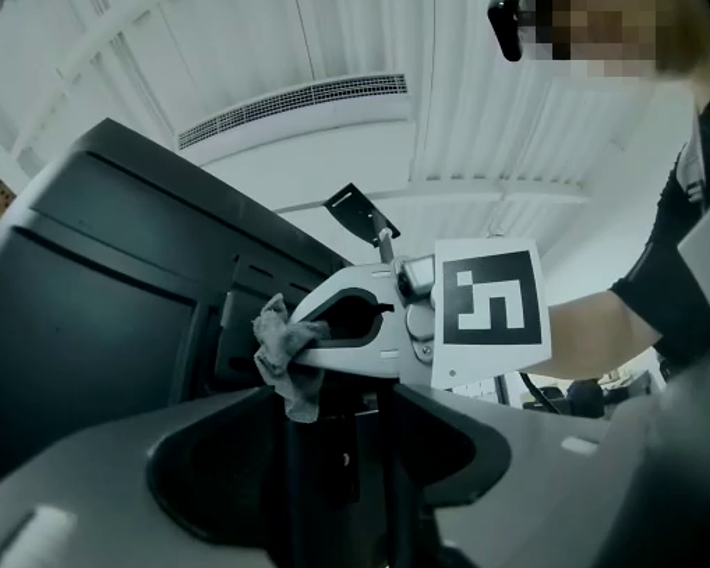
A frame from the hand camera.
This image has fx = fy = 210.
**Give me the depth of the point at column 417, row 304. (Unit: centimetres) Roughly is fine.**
14 cm

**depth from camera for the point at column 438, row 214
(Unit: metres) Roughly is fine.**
2.13 m

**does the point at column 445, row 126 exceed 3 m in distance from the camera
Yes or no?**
no

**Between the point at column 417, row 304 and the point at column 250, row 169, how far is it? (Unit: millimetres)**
1490 mm

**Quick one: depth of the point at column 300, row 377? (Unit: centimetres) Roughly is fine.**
18 cm

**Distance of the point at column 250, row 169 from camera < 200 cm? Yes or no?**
yes

